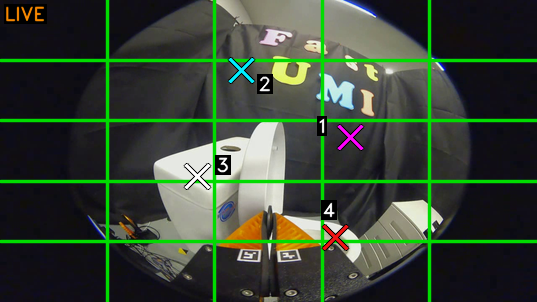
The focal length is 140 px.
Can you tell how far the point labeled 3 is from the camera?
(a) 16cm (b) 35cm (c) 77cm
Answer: (a)
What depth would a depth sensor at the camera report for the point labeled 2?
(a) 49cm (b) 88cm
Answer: (b)
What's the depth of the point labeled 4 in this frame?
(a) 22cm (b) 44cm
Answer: (b)
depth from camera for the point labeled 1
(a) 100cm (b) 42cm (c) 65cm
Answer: (a)
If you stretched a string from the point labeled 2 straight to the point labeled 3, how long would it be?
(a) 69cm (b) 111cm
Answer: (b)
